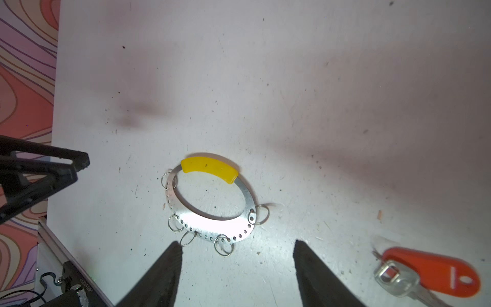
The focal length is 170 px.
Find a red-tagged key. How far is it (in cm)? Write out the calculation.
Pixel: (433, 267)
Edges: (426, 288), (435, 254)
Size in the image = √((435 - 426)² + (288 - 254)²) = 35 px
True size ≈ 2.3 cm
Distance = focal length × true size / size in the image = 170 × 2.3 / 35 = 11.2 cm
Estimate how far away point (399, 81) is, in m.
0.128
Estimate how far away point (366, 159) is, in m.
0.137
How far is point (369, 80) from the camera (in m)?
0.136
